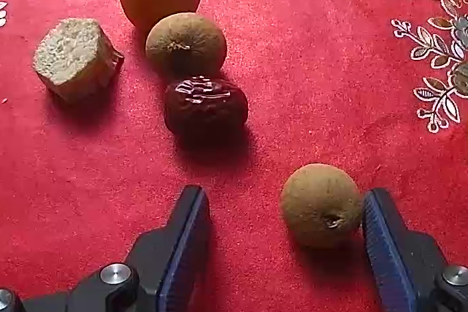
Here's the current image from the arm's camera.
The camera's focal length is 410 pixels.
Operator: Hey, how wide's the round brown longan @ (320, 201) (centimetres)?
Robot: 2.4 cm.
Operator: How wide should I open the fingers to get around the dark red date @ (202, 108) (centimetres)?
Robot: 2.7 cm.
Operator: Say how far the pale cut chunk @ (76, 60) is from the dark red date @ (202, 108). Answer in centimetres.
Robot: 5.0 cm.
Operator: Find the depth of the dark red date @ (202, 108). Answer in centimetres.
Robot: 12.7 cm.
